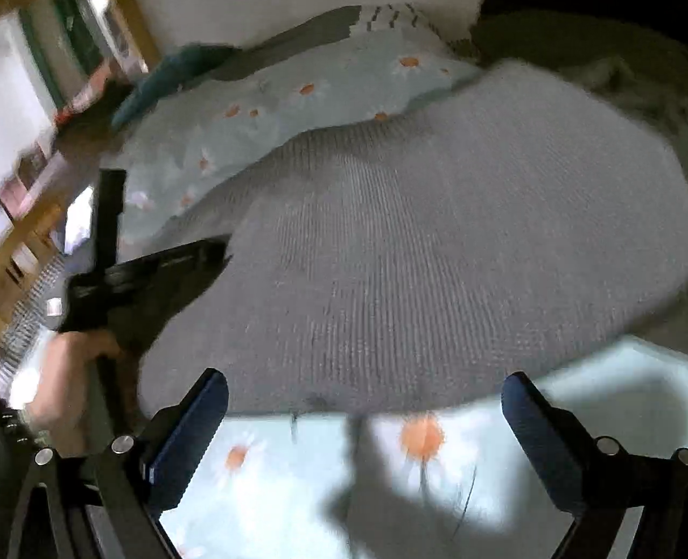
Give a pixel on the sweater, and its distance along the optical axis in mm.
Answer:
(420, 259), 196 mm

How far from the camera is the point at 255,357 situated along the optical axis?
19.6 cm

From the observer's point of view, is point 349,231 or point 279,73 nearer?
point 349,231

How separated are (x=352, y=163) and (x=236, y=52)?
0.98 meters

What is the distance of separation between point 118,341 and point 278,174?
22.4 cm

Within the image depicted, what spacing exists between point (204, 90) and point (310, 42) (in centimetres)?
29.4

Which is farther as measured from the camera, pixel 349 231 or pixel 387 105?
pixel 387 105

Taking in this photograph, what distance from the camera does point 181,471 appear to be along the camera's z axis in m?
0.07

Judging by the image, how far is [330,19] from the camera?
75.2cm

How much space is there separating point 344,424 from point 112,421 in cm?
17.6

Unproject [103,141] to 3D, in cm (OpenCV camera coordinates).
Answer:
(-81.7, -46.3, 82.4)

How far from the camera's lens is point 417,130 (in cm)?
27.4

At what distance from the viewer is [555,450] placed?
64 millimetres

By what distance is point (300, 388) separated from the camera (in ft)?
0.57

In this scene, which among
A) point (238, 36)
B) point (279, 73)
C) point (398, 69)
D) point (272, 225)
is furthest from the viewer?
point (238, 36)

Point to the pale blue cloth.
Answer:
(653, 412)

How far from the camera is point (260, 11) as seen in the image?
2.812 ft

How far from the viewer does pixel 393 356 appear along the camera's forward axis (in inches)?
6.47

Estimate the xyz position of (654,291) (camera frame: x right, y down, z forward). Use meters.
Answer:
(0.147, 0.005, 0.106)
